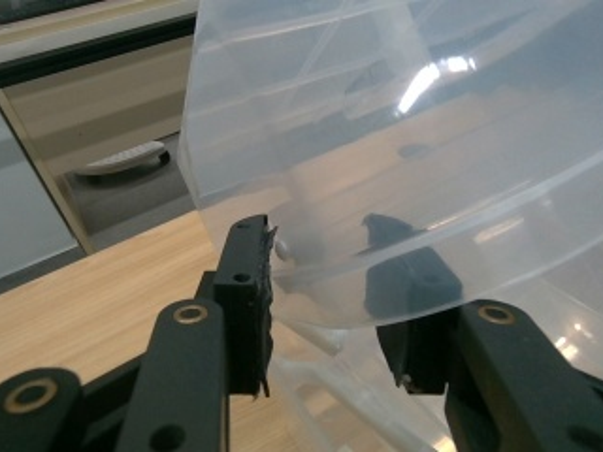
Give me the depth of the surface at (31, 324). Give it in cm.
37 cm or so.
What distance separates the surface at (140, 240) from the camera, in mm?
The surface at (140, 240) sits about 455 mm away.
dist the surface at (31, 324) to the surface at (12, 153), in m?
roughly 1.00 m
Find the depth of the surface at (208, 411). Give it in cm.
The surface at (208, 411) sits about 5 cm away.
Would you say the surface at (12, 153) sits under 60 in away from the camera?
yes
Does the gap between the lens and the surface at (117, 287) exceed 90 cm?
no
